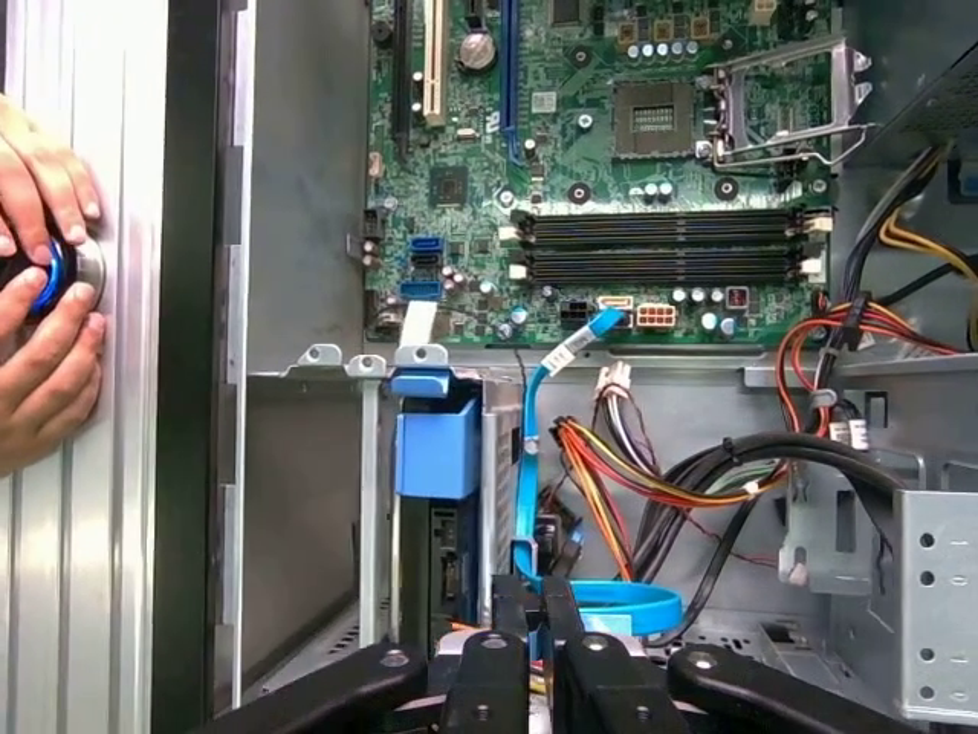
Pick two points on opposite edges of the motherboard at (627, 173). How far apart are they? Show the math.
True size: about 24.3 cm
Edges: (369, 173), (830, 173)
Apparent size = 830 - 369 = 461 px
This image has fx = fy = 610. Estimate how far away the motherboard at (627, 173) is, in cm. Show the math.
Depth = focal length * true size / apparent size = 610 * 24.3 / 461 = 32.2 cm
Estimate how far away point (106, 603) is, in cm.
39.3
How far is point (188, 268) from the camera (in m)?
0.19
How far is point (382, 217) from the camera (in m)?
0.34
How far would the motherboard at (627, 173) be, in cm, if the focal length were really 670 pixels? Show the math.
Depth = focal length * true size / apparent size = 670 * 24.3 / 461 = 35.3 cm
